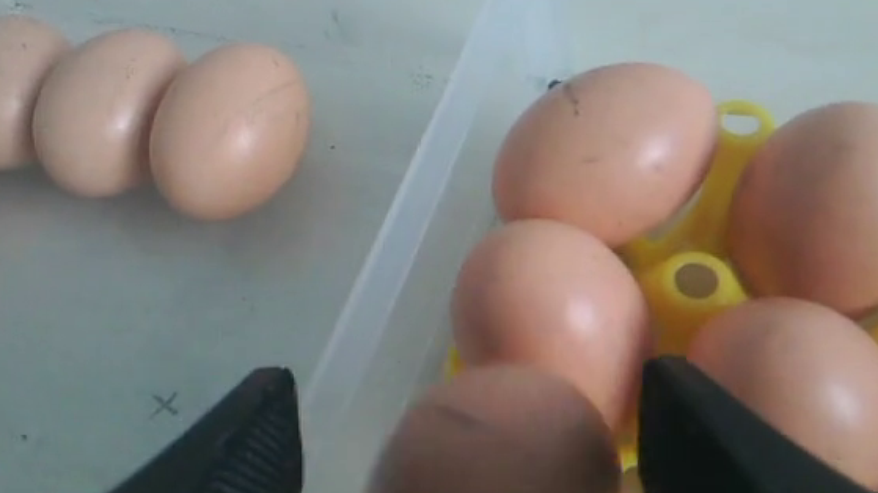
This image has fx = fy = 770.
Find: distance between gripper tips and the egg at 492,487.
1.5 centimeters
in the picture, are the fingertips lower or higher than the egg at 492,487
higher
